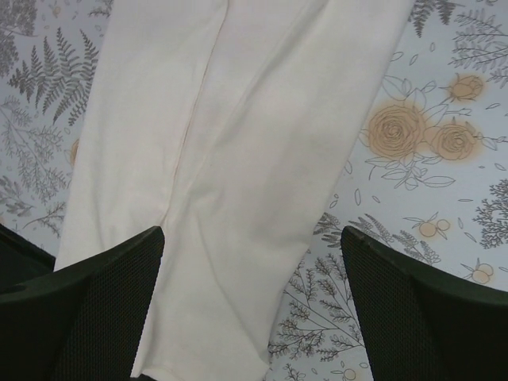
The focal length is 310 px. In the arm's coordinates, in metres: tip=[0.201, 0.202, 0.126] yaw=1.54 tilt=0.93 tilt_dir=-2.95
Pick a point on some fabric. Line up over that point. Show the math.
Fabric: at (219, 130)
Going straight down, the gripper lands at: (291, 221)
Offset right in the picture ≈ -0.064 m
Offset up in the picture ≈ 0.079 m
Picture right, in the arm's axes = (cos(yaw), sin(yaw)) = (cos(1.54), sin(1.54)) = (0.031, 1.000)
Picture up, in the arm's axes = (-sin(yaw), cos(yaw)) = (-1.000, 0.031)
Move = offset right × picture right + offset up × picture up = -0.064 × (0.031, 1.000) + 0.079 × (-1.000, 0.031) = (-0.081, -0.062) m
Goal = tip + move = (0.201, 0.202) + (-0.081, -0.062) = (0.120, 0.140) m
Distance to move = √((-0.081)² + (-0.062)²) = 0.102 m
Lined up already (within 0.02 m)? 0.102 ≥ 0.02, so no
